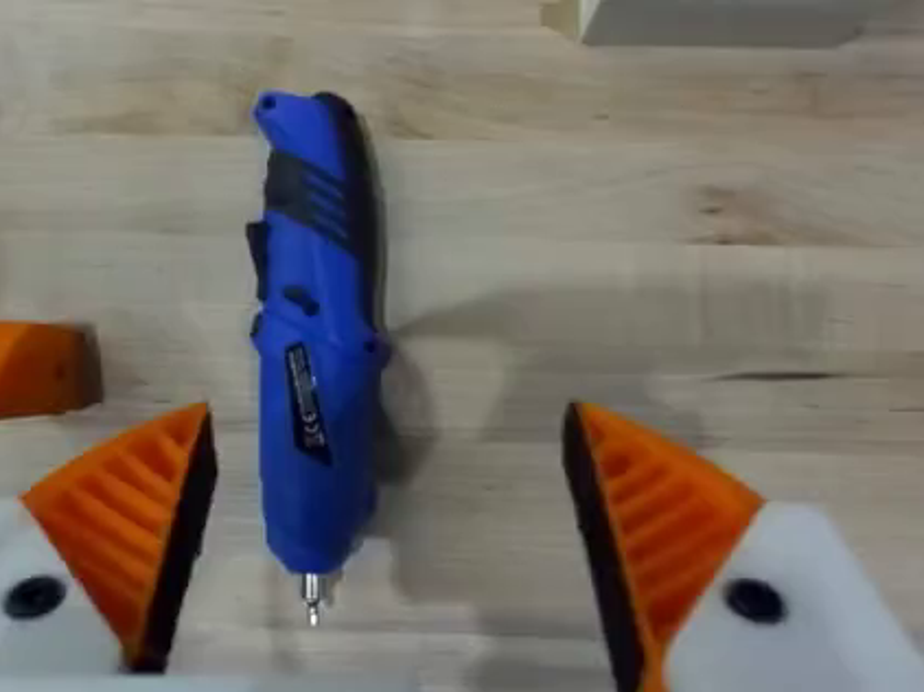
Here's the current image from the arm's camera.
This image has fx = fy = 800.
- the blue pen-shaped screwdriver located at (316, 329) real width (millimeters): 55
- the blue pen-shaped screwdriver located at (316, 329) length (millimeters): 219
- camera depth of the blue pen-shaped screwdriver located at (316, 329) (millimeters): 327
